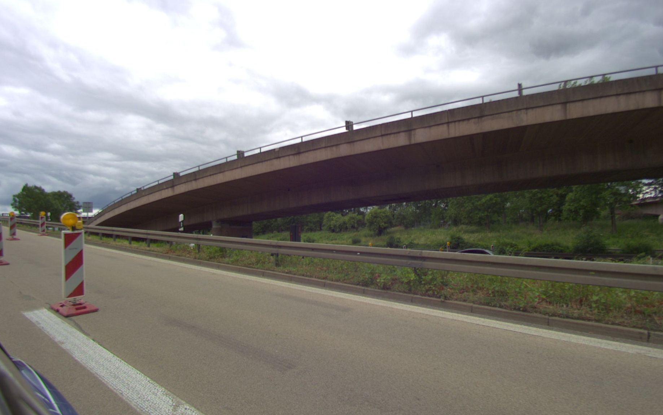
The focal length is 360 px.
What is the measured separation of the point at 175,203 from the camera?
2890cm

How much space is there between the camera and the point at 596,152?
1710 cm

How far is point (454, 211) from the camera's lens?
195 ft

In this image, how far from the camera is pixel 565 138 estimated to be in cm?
1641

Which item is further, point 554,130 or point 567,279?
point 554,130

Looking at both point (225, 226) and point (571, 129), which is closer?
point (571, 129)

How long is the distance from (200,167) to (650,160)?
24541 mm

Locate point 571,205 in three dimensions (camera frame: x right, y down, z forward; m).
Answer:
(29.20, -0.20, 44.00)

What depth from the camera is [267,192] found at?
25.2 metres

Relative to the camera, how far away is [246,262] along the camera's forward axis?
9.96m

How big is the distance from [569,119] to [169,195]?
2456 cm

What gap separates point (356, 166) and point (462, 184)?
18.7 feet

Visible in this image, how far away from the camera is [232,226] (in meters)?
30.7

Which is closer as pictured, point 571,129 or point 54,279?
point 54,279

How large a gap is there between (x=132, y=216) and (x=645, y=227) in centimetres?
5405

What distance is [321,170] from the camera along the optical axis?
2026 cm

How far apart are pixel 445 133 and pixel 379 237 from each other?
4981cm

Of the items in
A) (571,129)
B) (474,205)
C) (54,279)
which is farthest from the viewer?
(474,205)

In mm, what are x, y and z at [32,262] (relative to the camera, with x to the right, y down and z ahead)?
(-9816, 1740, 11745)

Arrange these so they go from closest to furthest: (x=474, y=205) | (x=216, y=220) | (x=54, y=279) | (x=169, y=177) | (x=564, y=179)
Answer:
(x=54, y=279) → (x=564, y=179) → (x=169, y=177) → (x=216, y=220) → (x=474, y=205)

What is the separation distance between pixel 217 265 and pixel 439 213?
5462cm

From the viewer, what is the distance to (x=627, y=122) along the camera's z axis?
1499 centimetres

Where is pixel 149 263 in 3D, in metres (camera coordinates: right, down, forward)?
(-5.76, 1.72, 11.34)
